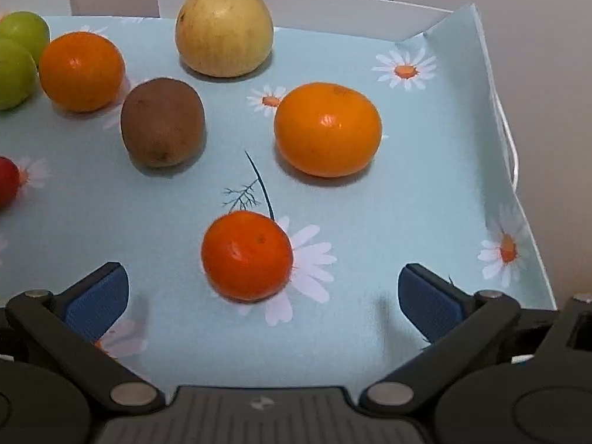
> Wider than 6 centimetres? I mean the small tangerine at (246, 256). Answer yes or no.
no
